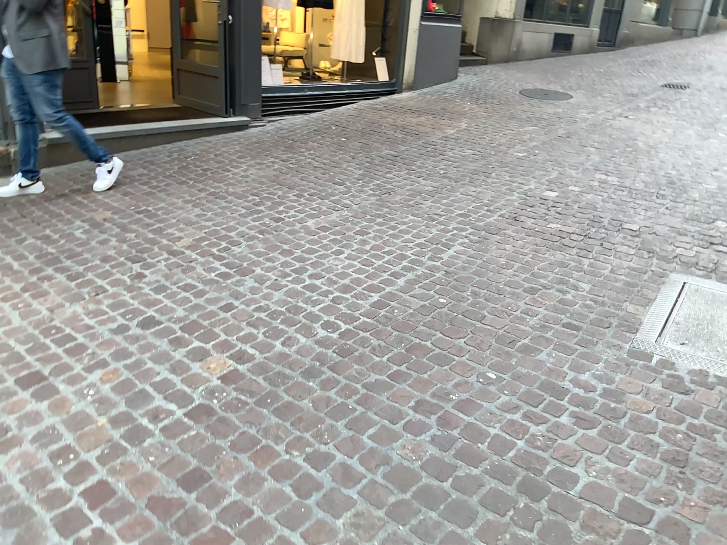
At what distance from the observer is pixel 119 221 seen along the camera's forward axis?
12.7 ft

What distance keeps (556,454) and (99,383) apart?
67.0 inches

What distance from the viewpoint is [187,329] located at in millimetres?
2701

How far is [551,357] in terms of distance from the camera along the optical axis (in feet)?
8.28

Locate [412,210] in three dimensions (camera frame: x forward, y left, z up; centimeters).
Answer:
(417, -38, 43)

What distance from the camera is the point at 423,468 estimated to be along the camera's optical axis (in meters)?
1.94

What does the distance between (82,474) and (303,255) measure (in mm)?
1804

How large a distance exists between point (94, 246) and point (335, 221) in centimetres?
147

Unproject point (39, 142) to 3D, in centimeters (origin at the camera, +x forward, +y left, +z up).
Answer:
(424, 224, 92)

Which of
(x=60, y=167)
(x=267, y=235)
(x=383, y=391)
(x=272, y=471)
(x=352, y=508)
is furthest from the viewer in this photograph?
(x=60, y=167)

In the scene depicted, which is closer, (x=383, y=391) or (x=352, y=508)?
(x=352, y=508)

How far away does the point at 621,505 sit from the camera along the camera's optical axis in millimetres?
1791

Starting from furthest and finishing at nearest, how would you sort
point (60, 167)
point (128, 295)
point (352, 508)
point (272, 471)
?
1. point (60, 167)
2. point (128, 295)
3. point (272, 471)
4. point (352, 508)

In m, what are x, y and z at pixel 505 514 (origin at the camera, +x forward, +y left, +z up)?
(1.78, -0.44, -0.71)

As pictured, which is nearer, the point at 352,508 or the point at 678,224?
the point at 352,508

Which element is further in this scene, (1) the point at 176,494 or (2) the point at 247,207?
(2) the point at 247,207

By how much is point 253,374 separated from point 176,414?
1.14 ft

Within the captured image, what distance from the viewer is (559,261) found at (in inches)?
135

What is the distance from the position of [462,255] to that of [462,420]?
4.94 feet

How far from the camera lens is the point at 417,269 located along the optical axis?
10.9ft

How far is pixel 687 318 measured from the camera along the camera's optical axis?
287cm

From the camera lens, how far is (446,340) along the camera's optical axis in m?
2.65

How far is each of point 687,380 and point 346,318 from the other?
1438mm
